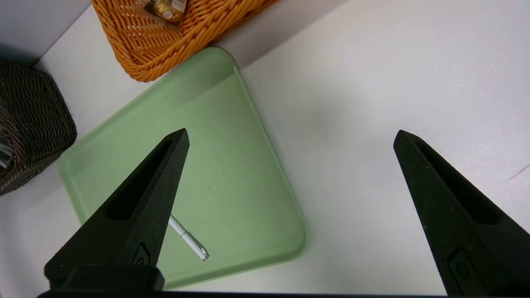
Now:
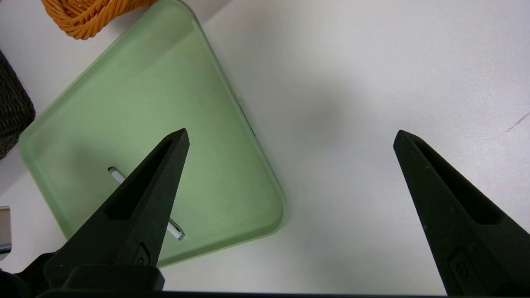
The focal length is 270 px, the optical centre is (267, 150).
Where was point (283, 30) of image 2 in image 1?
[314, 79]
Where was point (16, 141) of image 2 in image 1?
[56, 159]
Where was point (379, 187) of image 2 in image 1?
[396, 222]
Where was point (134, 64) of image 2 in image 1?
[176, 98]
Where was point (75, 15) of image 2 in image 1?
[141, 62]
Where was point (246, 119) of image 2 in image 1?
[276, 153]
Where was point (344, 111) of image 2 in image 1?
[366, 152]
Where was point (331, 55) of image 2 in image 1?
[356, 103]
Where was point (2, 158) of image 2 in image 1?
[40, 173]
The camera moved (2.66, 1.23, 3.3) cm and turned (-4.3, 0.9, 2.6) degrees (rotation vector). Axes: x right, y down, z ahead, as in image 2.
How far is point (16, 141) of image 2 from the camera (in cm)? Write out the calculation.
Same point in image 1: (56, 159)
Lens distortion: small
Corrected for the turn = (56, 159) rotated by (4.3, -0.9, -2.6) degrees = (49, 148)
Disparity in x = 49 − 16 = 33 px
Pixels from centre = 49 − 267 = -218 px
Depth = (focal length × move right − pixels from centre × move ahead) ÷ disparity = (270 × 2.66 − (-218) × 3.3) ÷ 33 = (718.2 − (-719.4)) ÷ 33 = 1437.6 ÷ 33 = 43.6 cm
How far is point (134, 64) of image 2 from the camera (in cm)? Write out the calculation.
Same point in image 1: (176, 98)
Lens distortion: small
Corrected for the turn = (176, 98) rotated by (4.3, -0.9, -2.6) degrees = (167, 81)
Disparity in x = 167 − 134 = 33 px
Pixels from centre = 167 − 267 = -100 px
Depth = (focal length × move right − pixels from centre × move ahead) ÷ disparity = (270 × 2.66 − (-100) × 3.3) ÷ 33 = (718.2 − (-330)) ÷ 33 = 1048.2 ÷ 33 = 31.8 cm
